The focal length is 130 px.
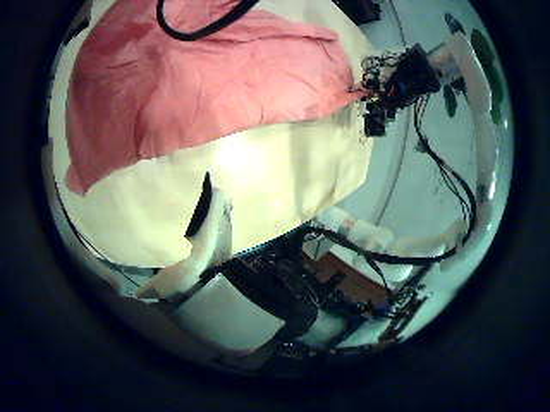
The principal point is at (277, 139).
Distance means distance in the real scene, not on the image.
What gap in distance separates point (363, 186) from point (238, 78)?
1.36 meters

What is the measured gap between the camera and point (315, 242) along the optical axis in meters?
0.99

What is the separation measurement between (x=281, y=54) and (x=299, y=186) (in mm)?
302

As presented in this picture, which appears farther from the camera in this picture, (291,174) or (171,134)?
(291,174)

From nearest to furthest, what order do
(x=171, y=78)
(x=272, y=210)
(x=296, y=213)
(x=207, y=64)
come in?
(x=171, y=78)
(x=207, y=64)
(x=272, y=210)
(x=296, y=213)

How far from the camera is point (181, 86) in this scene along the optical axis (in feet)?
0.42

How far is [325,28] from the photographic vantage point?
25.1 cm

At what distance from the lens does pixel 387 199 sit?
0.86m

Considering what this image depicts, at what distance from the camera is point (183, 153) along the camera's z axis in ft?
0.54

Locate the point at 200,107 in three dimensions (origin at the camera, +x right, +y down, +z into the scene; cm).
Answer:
(-8.8, -3.7, 13.4)

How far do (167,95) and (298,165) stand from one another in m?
0.28

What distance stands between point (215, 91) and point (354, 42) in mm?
543

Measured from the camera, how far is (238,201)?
9.09 inches

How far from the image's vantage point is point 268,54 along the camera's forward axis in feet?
0.62

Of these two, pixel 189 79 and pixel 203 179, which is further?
pixel 203 179

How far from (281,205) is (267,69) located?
0.963 feet

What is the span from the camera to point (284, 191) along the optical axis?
29.5 centimetres

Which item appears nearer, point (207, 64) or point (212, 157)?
point (207, 64)

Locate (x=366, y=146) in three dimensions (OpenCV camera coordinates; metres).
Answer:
(0.444, 0.038, 0.563)

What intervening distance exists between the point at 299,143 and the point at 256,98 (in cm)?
16.1

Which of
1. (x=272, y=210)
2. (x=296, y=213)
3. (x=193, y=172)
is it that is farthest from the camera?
(x=296, y=213)

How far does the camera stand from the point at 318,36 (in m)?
0.24

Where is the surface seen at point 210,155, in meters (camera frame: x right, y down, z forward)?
(-0.104, 0.026, 0.189)
